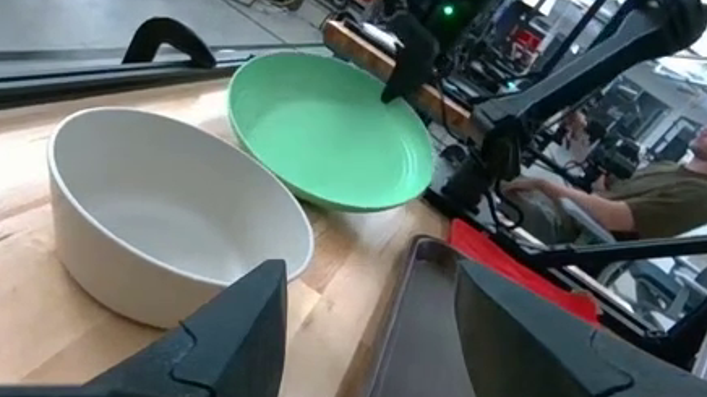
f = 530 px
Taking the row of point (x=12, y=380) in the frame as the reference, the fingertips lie above it.
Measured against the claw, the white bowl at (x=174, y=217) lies left.
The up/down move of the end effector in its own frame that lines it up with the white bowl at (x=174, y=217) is 9 cm down.
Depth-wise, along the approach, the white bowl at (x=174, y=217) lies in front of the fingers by 27 cm.
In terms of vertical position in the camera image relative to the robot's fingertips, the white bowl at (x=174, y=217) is further up.
